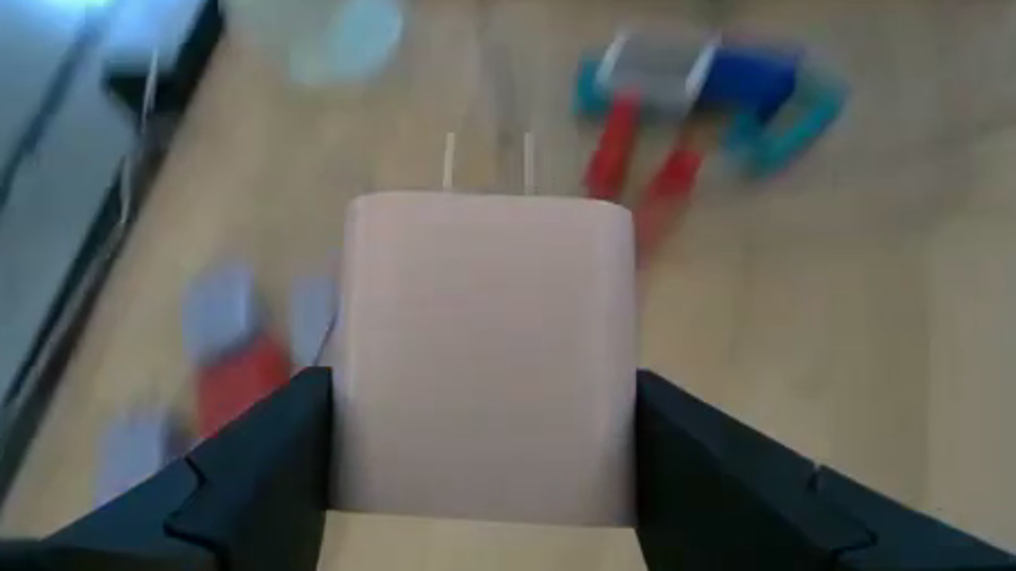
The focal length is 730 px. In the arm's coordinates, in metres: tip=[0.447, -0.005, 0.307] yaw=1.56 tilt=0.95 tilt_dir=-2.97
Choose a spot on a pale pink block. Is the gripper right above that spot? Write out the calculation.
Pale pink block: at (479, 349)
Spot straight below the gripper: (471, 401)
Error right in the picture ≈ 0.003 m
Error up in the picture ≈ 0.001 m
Picture right, in the arm's axes = (cos(yaw), sin(yaw)) = (cos(1.56), sin(1.56)) = (0.011, 1.000)
Picture up, in the arm's axes = (-sin(yaw), cos(yaw)) = (-1.000, 0.011)
Move = error right × picture right + error up × picture up = 0.003 × (0.011, 1.000) + 0.001 × (-1.000, 0.011) = (-0.001, 0.003) m
Goal = tip + move = (0.447, -0.005) + (-0.001, 0.003) = (0.446, -0.002) m
Length of the move = √((-0.001)² + 0.003²) = 0.003 m
Lined up (within 0.02 m)? 0.003 < 0.02, so yes
